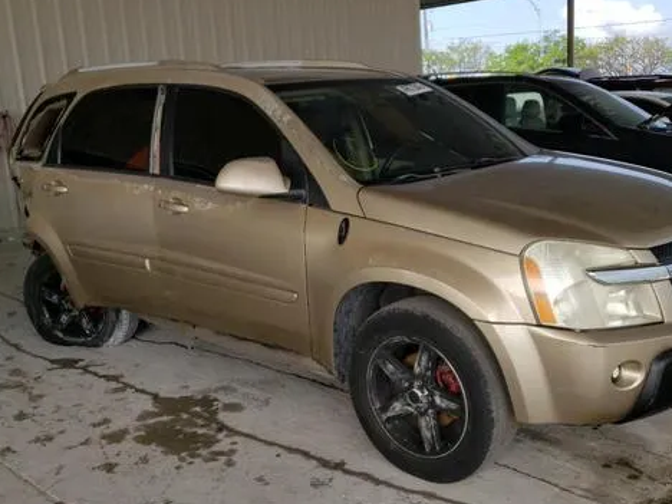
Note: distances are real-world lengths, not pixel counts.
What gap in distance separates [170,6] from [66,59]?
5.16ft

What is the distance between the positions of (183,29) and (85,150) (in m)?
5.94

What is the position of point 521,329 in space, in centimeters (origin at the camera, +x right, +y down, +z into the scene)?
(65, 27, 266)

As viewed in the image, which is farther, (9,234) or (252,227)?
(9,234)

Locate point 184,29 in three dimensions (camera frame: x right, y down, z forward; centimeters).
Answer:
(-191, -281, 998)

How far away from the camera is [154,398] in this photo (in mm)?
4048

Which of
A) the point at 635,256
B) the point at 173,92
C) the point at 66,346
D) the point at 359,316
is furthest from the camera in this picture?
the point at 66,346

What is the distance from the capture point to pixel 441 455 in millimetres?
2990

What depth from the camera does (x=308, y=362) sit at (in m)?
3.50

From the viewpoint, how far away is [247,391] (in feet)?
13.4

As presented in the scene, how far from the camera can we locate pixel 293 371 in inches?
168

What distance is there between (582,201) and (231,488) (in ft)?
5.90

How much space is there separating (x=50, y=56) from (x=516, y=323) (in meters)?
7.66

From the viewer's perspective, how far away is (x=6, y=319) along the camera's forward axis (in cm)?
554

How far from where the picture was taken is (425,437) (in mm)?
3057

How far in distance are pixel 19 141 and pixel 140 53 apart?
4.81 m

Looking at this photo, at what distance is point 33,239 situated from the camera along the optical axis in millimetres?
4815

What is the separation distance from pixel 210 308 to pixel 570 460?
1818mm

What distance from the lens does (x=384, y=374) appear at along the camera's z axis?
10.4ft

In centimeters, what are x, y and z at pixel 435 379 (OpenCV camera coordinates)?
(39, 50, 302)

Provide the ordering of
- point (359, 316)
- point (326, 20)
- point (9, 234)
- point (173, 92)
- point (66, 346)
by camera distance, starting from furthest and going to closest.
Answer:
point (326, 20), point (9, 234), point (66, 346), point (173, 92), point (359, 316)

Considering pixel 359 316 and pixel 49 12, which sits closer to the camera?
pixel 359 316

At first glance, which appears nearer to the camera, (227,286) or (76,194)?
(227,286)
